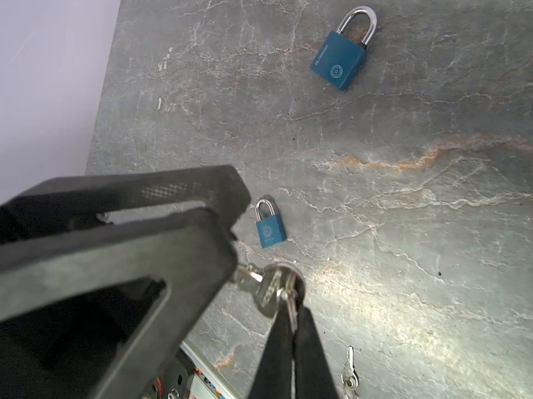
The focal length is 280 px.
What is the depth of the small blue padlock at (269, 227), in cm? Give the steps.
Real span ≈ 4.5 cm
Edge pixels: (262, 198), (274, 244)
Span in pixels = sqrt((274 - 262)^2 + (244 - 198)^2) = 48 px
Distance = focal length * real span / span in pixels = 280 * 4.5 / 48 = 26.2 cm
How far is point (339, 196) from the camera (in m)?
0.242
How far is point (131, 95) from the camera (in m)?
0.424
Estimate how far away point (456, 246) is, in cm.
19.5
